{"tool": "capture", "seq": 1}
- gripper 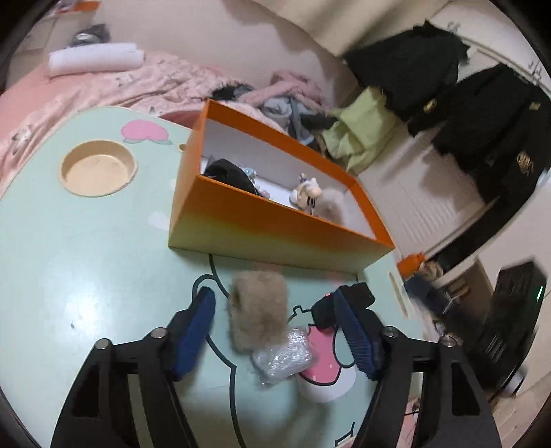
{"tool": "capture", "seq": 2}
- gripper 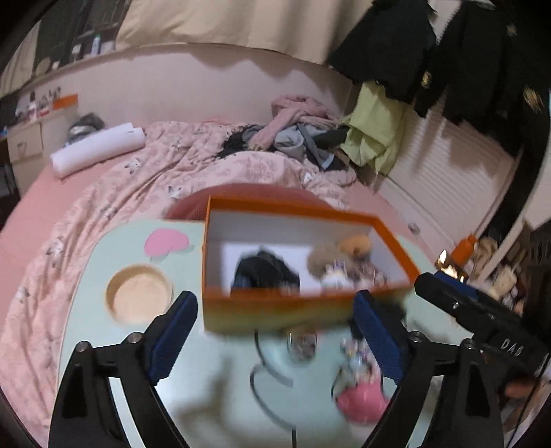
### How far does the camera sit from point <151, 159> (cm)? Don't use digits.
Sixty-three centimetres.

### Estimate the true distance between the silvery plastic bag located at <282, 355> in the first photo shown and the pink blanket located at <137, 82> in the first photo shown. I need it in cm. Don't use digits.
Seventy-eight centimetres.

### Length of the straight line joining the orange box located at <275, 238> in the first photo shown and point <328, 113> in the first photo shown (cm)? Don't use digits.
One hundred nine centimetres.

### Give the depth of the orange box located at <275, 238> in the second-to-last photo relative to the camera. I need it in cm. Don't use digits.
Sixteen centimetres.

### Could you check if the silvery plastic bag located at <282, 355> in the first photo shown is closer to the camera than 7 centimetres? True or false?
False.

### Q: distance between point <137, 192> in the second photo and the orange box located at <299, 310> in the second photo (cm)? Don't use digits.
Sixty centimetres.

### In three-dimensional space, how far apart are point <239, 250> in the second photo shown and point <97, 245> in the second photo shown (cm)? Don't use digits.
Twenty centimetres.

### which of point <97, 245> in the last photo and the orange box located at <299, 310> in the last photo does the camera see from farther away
Point <97, 245> in the last photo.

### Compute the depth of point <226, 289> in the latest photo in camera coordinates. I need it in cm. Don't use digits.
Twenty-two centimetres.

